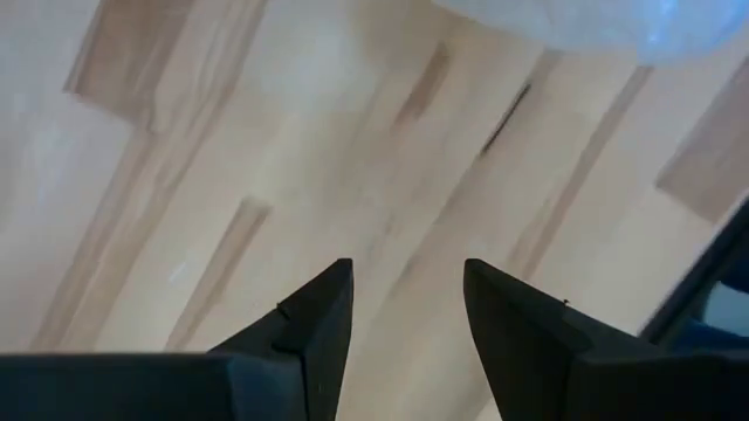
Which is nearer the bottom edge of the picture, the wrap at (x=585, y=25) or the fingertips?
the fingertips

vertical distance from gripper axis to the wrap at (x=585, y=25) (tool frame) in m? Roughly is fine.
up by 0.08

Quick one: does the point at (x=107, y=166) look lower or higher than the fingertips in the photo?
higher

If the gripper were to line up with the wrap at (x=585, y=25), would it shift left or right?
right

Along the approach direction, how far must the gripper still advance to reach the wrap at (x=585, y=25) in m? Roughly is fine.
0.10

